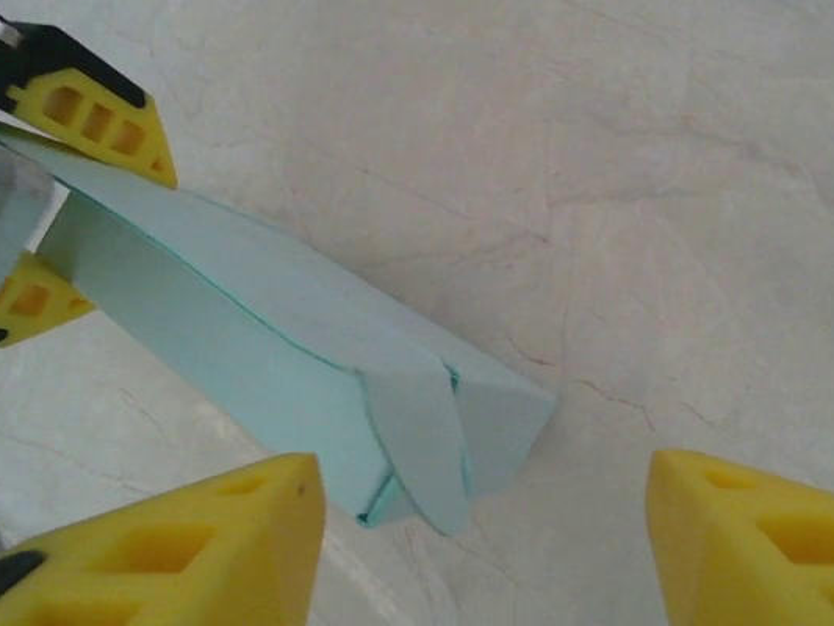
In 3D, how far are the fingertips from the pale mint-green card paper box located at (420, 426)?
34 mm.
